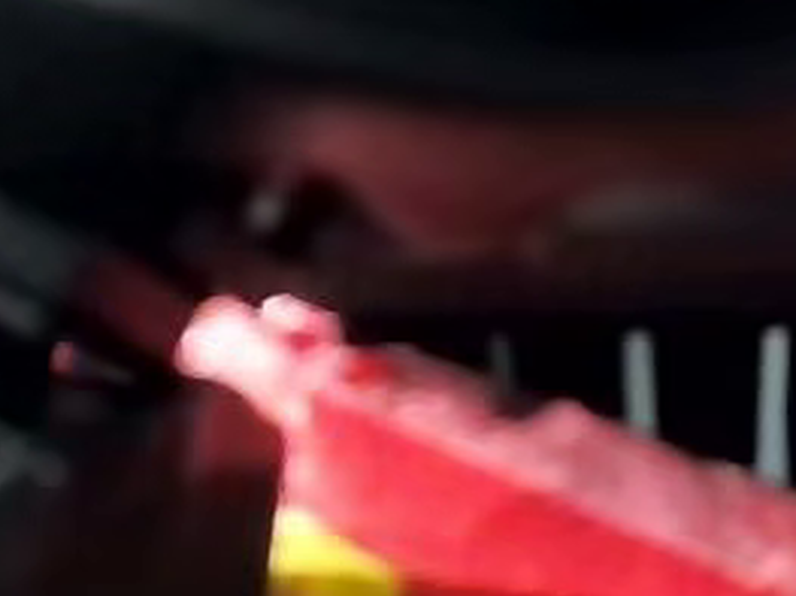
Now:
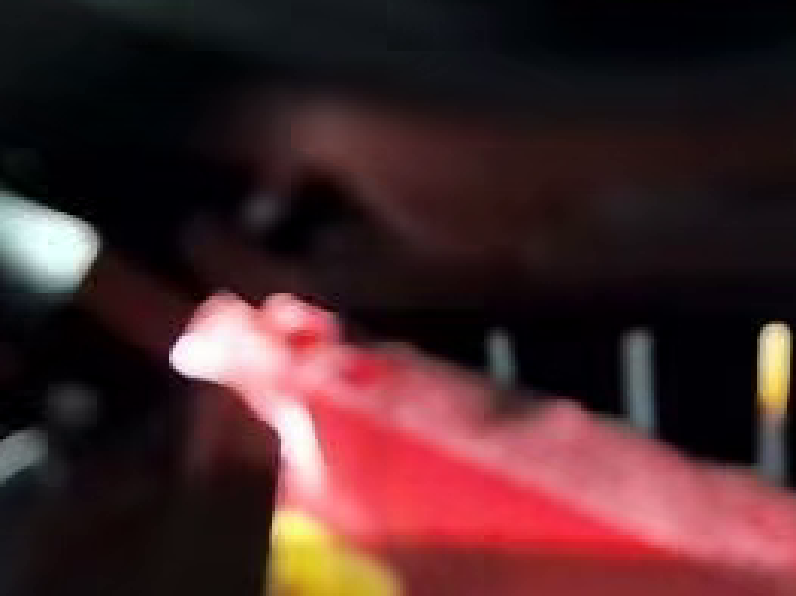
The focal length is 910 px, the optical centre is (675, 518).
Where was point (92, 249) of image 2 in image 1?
moved
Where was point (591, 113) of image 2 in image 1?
on the gripper
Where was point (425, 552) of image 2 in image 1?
moved
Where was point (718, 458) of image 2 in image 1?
on the gripper
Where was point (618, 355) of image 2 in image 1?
on the gripper
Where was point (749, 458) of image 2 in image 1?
on the gripper
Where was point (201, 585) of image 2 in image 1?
on the gripper
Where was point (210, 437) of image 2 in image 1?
on the gripper
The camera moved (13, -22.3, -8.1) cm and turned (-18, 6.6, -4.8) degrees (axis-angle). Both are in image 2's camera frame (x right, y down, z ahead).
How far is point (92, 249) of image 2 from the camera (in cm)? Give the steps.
Match in image 1: it moved, so can't triangulate
Estimated depth ≈ 5.9 cm
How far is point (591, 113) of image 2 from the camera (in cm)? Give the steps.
Match in image 1: it moves with the camera, so can't triangulate
Estimated depth ≈ 4.9 cm
